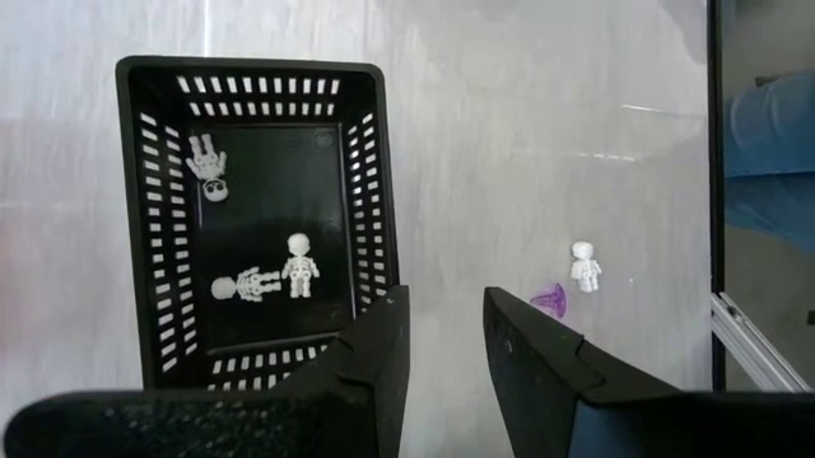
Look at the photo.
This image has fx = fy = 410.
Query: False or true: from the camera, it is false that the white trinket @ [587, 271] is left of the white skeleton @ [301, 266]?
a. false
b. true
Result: b.
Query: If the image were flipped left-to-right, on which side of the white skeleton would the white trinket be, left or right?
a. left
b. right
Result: a.
